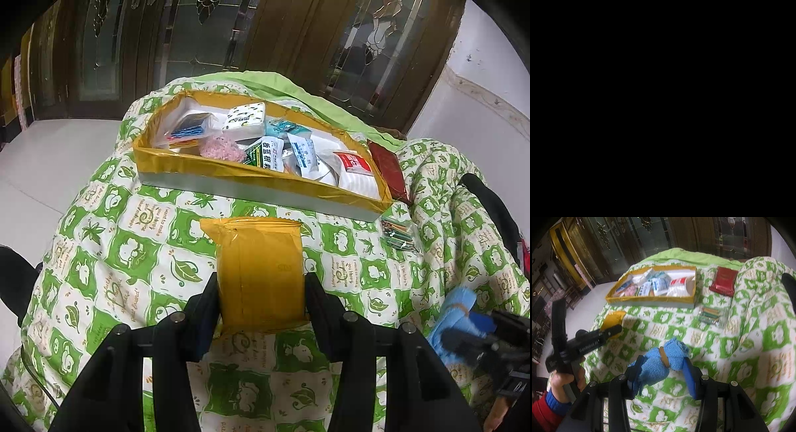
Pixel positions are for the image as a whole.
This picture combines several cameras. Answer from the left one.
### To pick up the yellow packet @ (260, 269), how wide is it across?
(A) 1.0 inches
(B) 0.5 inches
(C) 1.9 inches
C

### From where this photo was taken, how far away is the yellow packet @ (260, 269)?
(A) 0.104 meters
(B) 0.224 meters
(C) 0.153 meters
A

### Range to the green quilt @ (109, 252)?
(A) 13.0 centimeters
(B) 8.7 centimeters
A

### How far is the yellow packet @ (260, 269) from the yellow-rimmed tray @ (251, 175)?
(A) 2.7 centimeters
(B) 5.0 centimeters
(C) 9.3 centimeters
C

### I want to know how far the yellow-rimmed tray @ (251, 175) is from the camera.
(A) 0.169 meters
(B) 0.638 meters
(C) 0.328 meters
A

